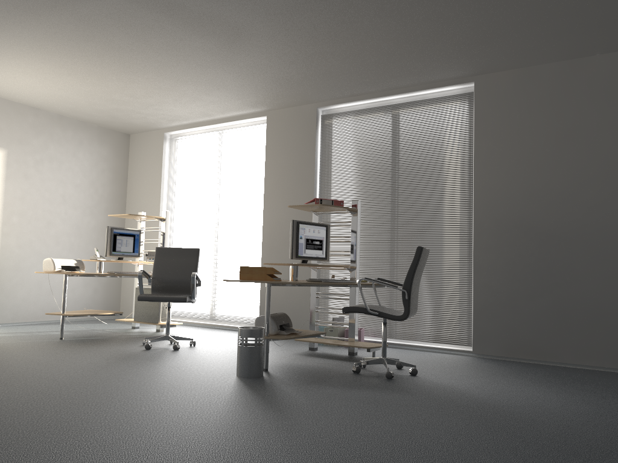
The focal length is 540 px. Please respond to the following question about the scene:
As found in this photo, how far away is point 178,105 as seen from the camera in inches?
282

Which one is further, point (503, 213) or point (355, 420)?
point (503, 213)

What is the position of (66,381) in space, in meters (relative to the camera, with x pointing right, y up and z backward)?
(-1.70, -1.05, -3.74)

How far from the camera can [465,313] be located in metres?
5.70

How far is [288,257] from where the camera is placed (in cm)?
690

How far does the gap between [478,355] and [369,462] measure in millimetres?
3525

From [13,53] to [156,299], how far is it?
2.98 meters

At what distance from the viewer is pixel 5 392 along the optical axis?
337 centimetres

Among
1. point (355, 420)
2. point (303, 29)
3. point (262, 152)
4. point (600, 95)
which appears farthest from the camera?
point (262, 152)

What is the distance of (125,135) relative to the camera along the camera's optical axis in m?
8.71

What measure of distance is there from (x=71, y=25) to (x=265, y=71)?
1.95m

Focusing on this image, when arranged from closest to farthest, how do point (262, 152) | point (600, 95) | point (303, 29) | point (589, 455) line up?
point (589, 455) < point (303, 29) < point (600, 95) < point (262, 152)

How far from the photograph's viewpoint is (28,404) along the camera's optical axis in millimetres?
3083

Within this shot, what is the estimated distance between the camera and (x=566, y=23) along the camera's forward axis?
4.54 meters

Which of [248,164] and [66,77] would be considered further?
[248,164]

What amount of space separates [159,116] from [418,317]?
181 inches

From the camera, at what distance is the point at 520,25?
461cm

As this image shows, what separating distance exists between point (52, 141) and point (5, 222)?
1.34 m

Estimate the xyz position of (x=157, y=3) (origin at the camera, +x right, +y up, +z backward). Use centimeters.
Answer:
(-126, 188, -443)

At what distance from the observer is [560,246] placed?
205 inches

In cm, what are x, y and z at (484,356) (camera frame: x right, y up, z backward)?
(179, -128, -546)

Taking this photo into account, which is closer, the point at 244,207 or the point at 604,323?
the point at 604,323

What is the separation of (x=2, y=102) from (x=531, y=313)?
6.96 metres
